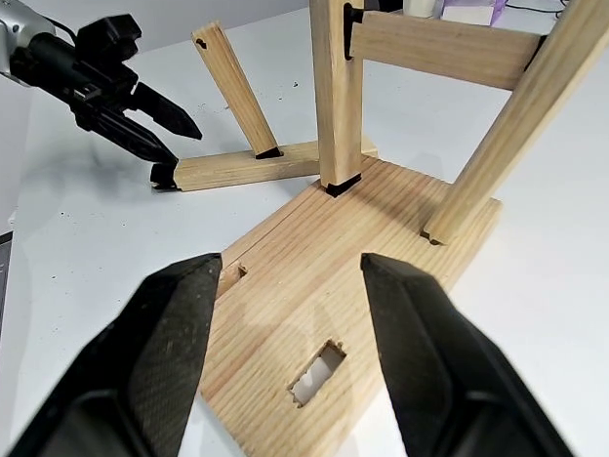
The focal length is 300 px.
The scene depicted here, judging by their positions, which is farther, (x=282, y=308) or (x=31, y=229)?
(x=31, y=229)

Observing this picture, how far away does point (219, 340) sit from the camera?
171mm

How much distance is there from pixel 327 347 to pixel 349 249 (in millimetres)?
70

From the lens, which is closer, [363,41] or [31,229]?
[363,41]

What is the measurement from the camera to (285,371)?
154 millimetres

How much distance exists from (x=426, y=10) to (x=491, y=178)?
2.120 feet

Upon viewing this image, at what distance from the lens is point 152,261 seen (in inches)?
9.84

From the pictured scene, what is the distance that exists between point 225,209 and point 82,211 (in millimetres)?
155

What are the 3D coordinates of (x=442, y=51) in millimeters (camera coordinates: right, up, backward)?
(72, 92, -161)

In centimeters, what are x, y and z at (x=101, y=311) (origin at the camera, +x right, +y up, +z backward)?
(-15.3, -6.3, -21.9)

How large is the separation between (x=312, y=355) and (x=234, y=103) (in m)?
0.228

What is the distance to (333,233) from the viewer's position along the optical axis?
221 mm

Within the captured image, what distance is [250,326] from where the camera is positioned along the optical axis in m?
0.174

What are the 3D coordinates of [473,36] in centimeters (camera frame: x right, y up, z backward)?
(8.3, 9.3, -15.1)

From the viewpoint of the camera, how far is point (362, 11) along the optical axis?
184 millimetres

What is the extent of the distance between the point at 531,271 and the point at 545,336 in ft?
0.157

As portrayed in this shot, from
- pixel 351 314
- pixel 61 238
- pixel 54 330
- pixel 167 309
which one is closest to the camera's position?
pixel 167 309

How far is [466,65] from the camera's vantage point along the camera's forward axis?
0.514ft

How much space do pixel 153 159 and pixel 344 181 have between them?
18.5 cm

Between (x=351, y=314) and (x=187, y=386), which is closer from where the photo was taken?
(x=187, y=386)

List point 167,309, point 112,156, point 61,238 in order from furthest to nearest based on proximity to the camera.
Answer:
point 112,156 → point 61,238 → point 167,309

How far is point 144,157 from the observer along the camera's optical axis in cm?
28.6

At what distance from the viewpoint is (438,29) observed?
0.159m
